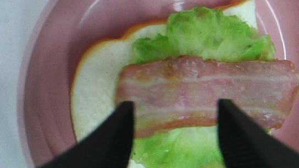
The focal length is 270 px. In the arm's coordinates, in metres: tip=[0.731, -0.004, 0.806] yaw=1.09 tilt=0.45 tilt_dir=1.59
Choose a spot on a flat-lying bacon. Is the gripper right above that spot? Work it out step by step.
Flat-lying bacon: pixel (208, 87)
Where the gripper would land: (149, 96)
Gap right in the image: about 0.038 m
Gap up in the image: about 0.001 m
Image right, in the arm's axes = (cos(yaw), sin(yaw)) = (cos(1.09), sin(1.09)) = (0.462, 0.887)
Image up, in the arm's axes = (-sin(yaw), cos(yaw)) = (-0.887, 0.462)
Move = gap right * image right + gap up * image up = 0.038 * (0.462, 0.887) + 0.001 * (-0.887, 0.462) = (0.017, 0.034) m
Goal = tip + move = (0.731, -0.004) + (0.017, 0.034) = (0.748, 0.030) m
Distance to move = sqrt(0.017^2 + 0.034^2) = 0.038 m
Lined up (within 0.02 m)? 0.038 >= 0.02, so no
